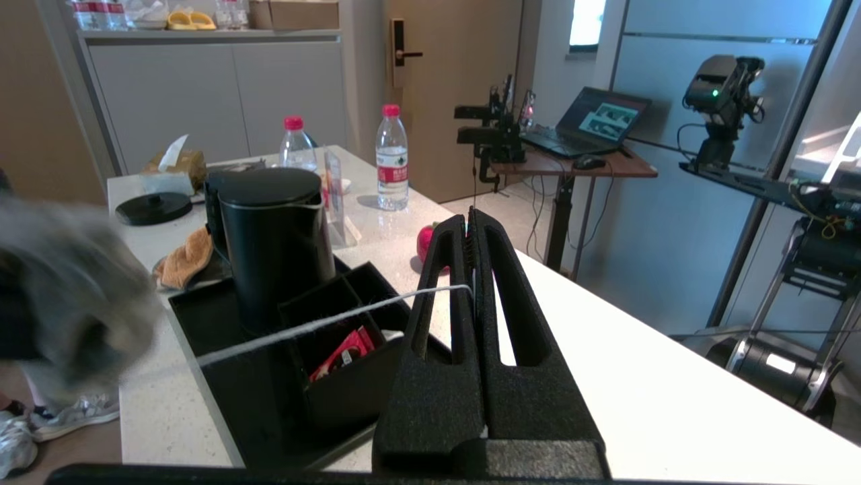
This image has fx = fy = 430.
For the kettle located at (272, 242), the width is 12.2 cm.
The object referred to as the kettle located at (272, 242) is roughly 17.2 cm long.
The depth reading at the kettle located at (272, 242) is 50.2 cm.
